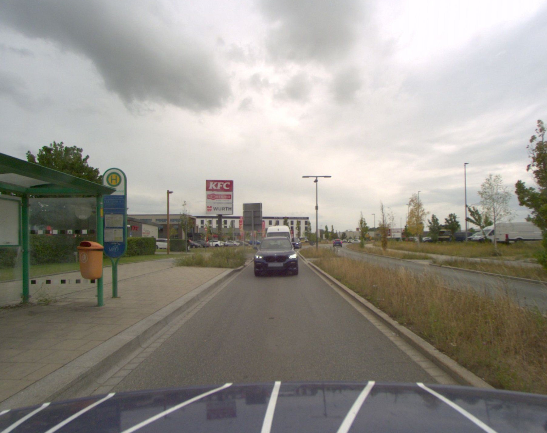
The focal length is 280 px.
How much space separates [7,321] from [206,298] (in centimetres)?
400

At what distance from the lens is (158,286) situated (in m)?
8.65

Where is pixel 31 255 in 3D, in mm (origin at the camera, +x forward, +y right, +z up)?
(12719, -11021, -1821)

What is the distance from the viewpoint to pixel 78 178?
14.5m

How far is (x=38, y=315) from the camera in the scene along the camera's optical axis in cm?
525

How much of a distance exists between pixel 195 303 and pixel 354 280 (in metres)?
4.66

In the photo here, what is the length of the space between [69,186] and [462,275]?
14.6 m

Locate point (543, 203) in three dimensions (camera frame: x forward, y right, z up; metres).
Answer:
(10.53, 10.37, 0.46)

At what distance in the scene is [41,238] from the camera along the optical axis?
570 cm

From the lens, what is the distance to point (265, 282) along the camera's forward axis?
34.4 feet

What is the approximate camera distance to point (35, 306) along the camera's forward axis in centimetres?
591

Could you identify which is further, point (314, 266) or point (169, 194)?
point (169, 194)

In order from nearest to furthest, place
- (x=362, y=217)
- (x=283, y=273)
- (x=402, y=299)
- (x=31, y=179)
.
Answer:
(x=31, y=179), (x=402, y=299), (x=283, y=273), (x=362, y=217)

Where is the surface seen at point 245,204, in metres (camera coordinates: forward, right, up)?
(36.19, -3.57, 1.43)

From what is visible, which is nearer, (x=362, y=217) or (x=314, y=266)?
(x=314, y=266)

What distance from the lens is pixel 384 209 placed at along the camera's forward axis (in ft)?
93.6

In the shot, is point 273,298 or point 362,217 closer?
point 273,298

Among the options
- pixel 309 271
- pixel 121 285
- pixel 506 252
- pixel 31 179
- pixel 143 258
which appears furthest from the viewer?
pixel 506 252

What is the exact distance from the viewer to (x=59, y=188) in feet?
14.7

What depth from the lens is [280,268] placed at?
10.9 m

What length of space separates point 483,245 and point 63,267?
126 feet

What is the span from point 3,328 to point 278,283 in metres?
7.36

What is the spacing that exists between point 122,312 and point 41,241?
2.12 m
